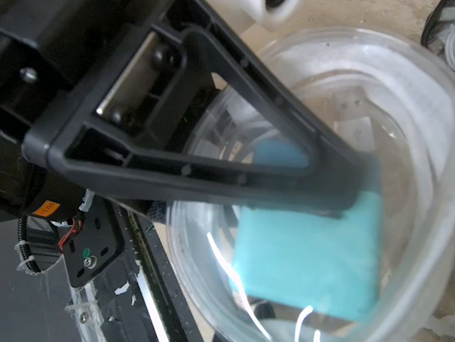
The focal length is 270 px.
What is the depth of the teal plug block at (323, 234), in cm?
7.4
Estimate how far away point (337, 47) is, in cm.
9.4
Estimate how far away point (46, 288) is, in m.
0.316
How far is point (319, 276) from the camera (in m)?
0.071
